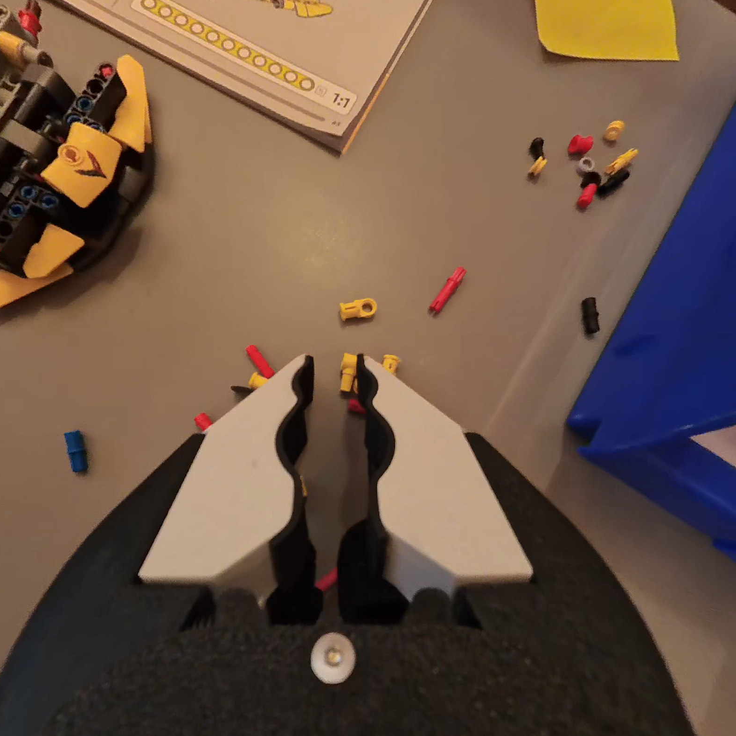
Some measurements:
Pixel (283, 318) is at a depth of 0.163 m.
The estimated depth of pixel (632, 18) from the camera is 0.226 m.
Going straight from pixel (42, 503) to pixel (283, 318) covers 0.118 m.
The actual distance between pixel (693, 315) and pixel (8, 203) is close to 0.240 m.
